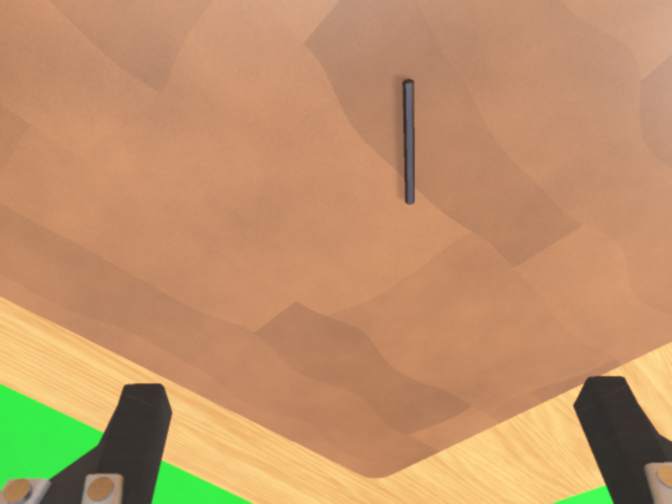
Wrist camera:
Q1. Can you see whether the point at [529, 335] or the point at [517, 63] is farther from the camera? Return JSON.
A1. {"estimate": "point at [529, 335]"}

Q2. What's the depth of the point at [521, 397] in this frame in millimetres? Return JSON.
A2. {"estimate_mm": 285}

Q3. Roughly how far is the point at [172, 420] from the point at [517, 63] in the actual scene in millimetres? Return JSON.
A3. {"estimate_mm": 240}

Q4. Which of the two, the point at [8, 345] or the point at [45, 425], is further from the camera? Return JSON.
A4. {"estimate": "point at [45, 425]"}

